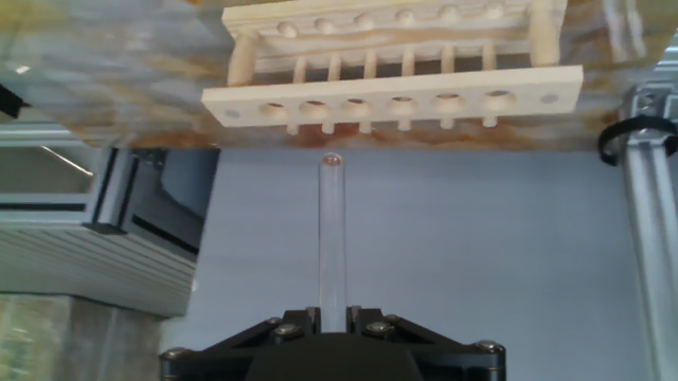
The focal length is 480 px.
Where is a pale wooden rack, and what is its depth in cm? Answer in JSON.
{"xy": [300, 35], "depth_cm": 36.1}
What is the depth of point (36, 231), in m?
0.739
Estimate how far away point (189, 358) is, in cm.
11.8
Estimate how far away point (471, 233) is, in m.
0.654
